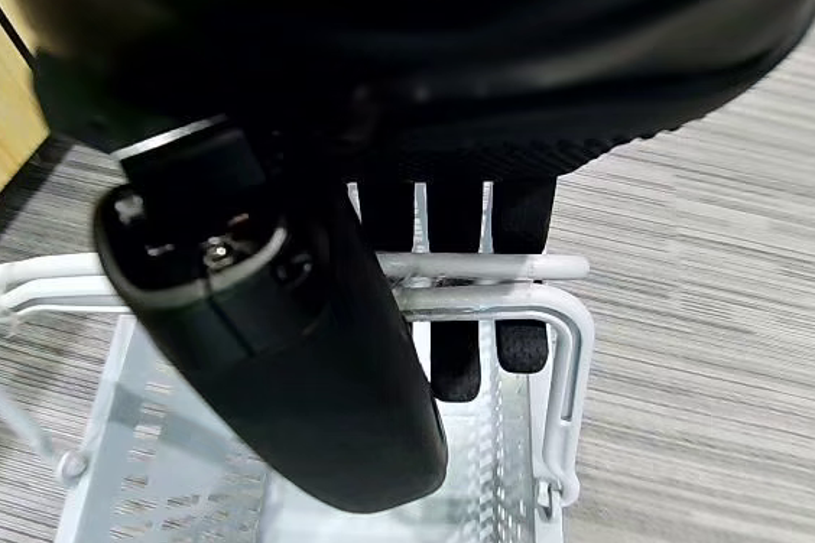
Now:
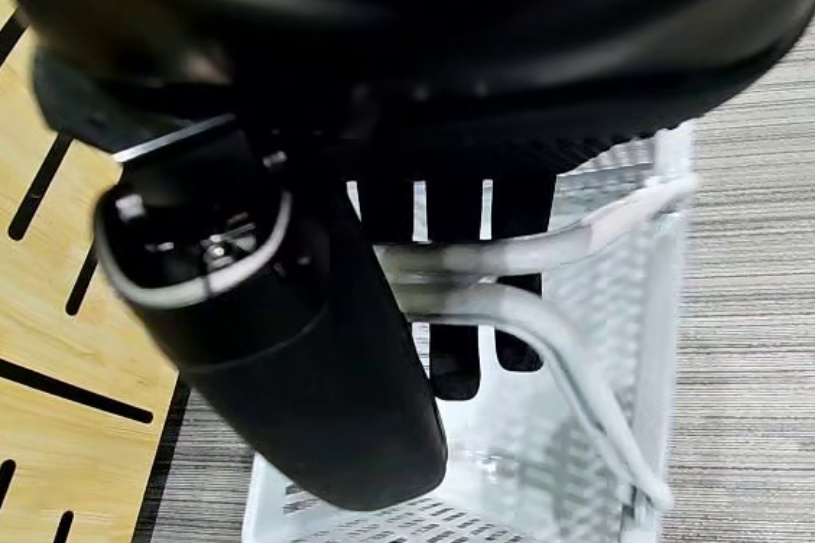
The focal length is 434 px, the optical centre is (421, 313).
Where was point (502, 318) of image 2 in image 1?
moved
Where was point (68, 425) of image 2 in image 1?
out of view
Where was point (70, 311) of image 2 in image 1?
out of view
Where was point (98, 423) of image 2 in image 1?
out of view
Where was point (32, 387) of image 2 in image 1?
out of view
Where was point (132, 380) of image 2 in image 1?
out of view
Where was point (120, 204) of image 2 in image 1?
on the gripper
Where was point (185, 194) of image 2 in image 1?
on the gripper
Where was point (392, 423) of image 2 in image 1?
on the gripper
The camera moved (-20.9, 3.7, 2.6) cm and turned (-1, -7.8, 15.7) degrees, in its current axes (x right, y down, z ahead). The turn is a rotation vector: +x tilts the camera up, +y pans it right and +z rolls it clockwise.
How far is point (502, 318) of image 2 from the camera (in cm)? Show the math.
Match in image 1: it moved, so can't triangulate
Depth by eye ≈ 10.1 cm
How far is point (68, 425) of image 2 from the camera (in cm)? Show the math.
Match in image 1: out of view, so can't triangulate
Depth by eye ≈ 47.8 cm
